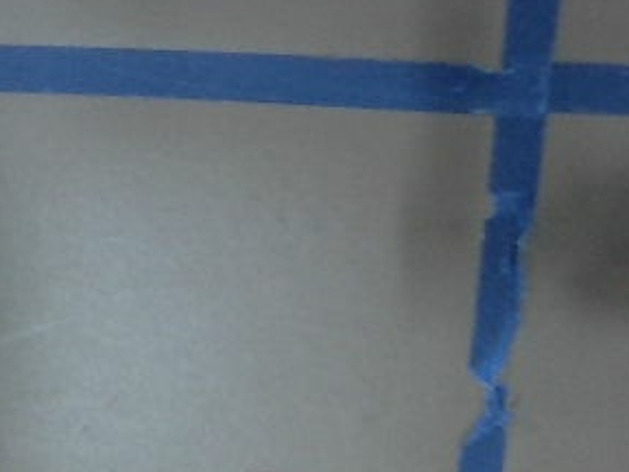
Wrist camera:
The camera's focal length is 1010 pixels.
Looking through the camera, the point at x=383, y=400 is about nine inches away.
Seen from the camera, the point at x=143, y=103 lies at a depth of eight inches.
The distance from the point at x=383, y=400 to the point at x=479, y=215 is two inches.
